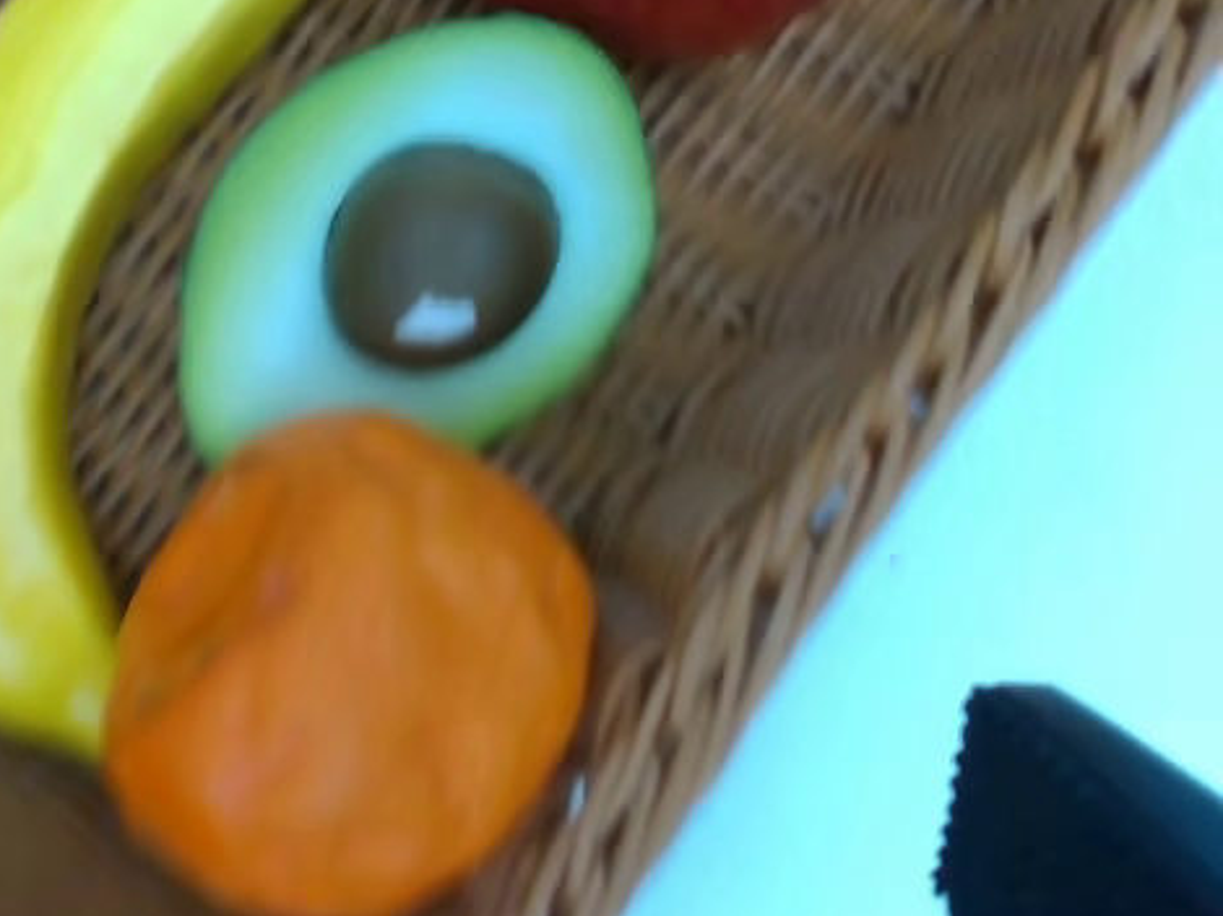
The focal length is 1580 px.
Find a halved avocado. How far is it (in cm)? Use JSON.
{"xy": [422, 243], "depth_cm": 21.7}
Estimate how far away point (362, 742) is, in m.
0.185
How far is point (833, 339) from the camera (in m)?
0.227
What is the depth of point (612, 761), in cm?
19.7
